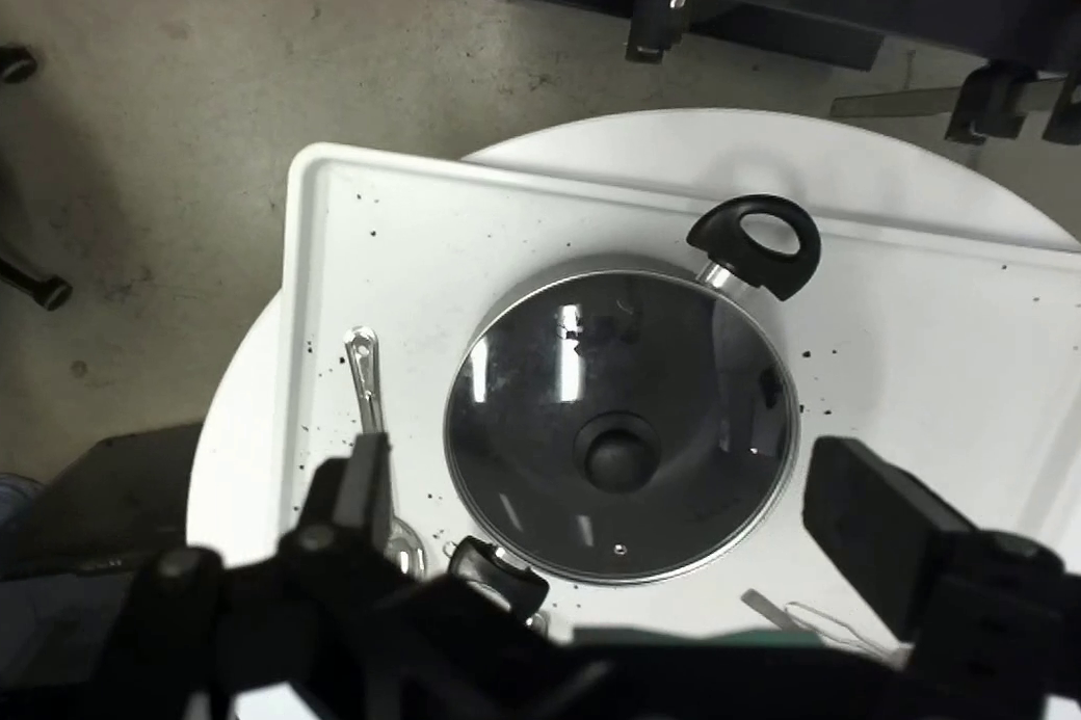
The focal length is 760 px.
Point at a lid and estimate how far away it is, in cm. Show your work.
Position in the image: (623, 403)
Edge pixels: (473, 512), (765, 341)
Span in pixels = sqrt((765 - 473)^2 + (512 - 341)^2) = 338 px
Actual span: about 25.5 cm
Depth = focal length * actual span / span in pixels = 760 * 25.5 / 338 = 57.3 cm
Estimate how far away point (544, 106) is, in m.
1.429
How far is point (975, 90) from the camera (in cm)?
44.6
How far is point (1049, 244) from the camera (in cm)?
56.7
